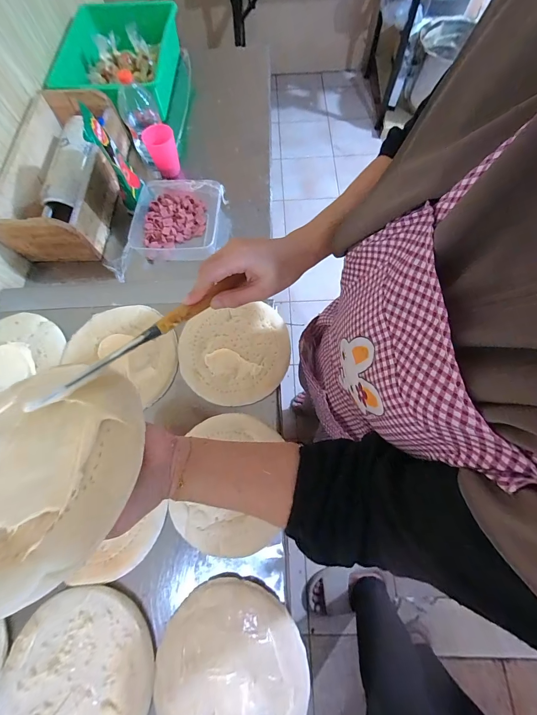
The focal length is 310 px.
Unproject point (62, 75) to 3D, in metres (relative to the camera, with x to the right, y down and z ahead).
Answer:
(-0.680, -0.934, 0.889)

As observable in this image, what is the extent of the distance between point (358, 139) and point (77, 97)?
1.607 metres

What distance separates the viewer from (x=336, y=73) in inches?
73.50

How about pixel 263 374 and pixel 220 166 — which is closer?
pixel 263 374

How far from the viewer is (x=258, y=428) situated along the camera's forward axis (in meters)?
0.534

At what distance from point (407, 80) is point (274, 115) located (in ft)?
2.474

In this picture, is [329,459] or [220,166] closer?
[329,459]

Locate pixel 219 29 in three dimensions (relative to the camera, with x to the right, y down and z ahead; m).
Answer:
(-0.301, -2.015, 1.630)

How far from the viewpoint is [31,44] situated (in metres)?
0.794

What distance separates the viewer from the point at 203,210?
2.450 ft

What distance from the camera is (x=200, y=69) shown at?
1139mm

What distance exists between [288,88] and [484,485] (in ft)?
7.965

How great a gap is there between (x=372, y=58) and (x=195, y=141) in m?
1.237

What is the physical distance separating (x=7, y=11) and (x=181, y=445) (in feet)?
4.021

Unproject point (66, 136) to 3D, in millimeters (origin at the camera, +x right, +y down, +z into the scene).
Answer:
(-503, -552, 690)

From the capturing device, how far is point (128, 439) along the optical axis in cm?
28.1

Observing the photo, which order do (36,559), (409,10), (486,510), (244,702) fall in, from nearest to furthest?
1. (486,510)
2. (36,559)
3. (244,702)
4. (409,10)

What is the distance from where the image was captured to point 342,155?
1718mm

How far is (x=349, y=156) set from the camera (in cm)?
170.5

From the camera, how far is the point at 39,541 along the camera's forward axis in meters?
0.244

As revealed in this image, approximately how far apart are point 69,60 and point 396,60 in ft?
5.278

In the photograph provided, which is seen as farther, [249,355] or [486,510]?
[249,355]

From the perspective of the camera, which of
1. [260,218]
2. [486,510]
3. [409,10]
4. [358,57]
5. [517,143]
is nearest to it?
[517,143]
